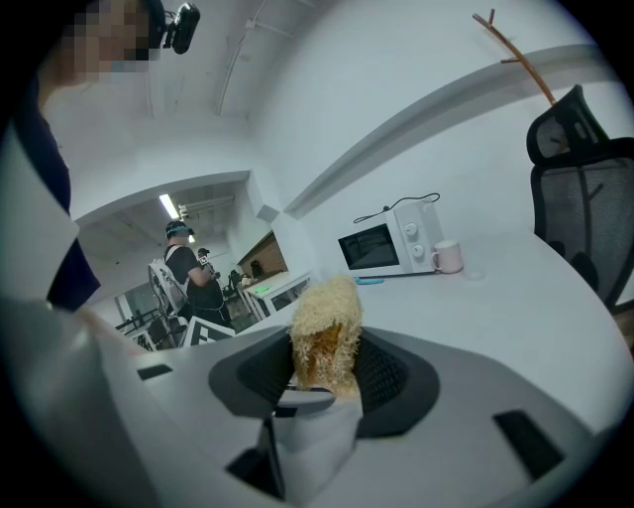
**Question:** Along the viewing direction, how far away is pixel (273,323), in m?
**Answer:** 0.55

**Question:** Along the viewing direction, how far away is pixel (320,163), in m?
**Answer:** 1.04

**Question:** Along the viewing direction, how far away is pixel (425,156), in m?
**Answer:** 0.63

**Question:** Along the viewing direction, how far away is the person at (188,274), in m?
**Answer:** 0.94

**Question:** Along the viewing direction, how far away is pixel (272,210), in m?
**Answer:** 1.65

